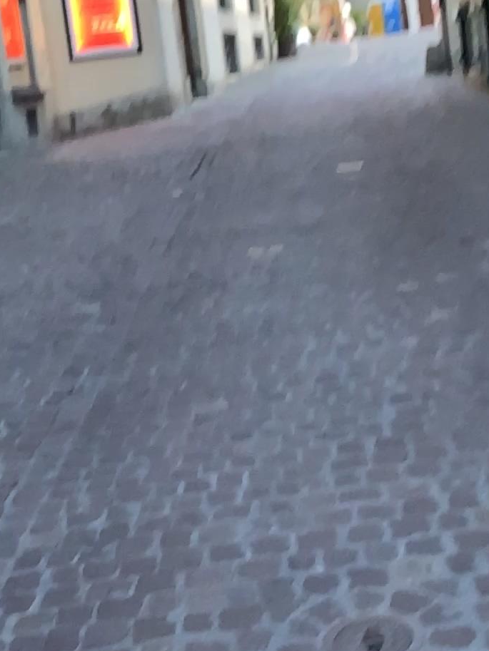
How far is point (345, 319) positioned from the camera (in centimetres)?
432

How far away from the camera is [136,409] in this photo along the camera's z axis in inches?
148

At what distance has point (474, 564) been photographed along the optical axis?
99.1 inches

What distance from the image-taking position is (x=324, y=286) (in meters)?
4.76

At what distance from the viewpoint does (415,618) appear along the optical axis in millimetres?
2366

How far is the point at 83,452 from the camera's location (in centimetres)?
350

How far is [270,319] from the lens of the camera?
4.48 meters

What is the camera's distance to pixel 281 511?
2.91 meters
